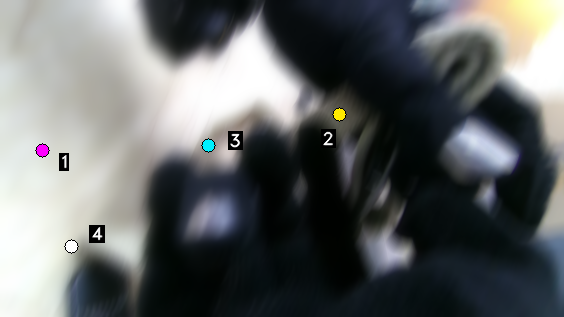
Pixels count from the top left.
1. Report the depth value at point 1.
Approx. 158 millimetres.
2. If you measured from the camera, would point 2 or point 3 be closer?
Point 2.
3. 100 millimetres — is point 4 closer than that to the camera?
No.
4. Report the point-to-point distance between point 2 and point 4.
Approx. 182 millimetres.
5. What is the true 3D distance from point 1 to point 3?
Approx. 114 millimetres.
